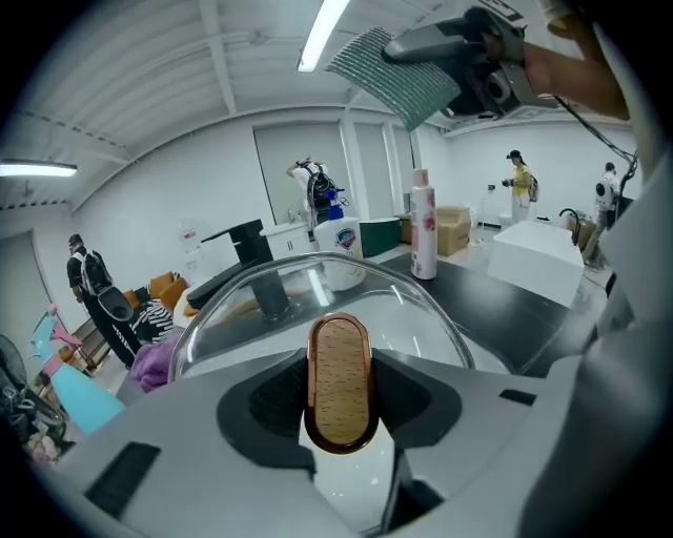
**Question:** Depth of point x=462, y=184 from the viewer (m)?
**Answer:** 3.2

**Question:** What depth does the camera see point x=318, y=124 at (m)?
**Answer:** 2.2

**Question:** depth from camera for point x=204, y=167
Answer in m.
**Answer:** 1.8

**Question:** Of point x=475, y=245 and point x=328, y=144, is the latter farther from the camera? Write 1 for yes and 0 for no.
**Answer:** 1

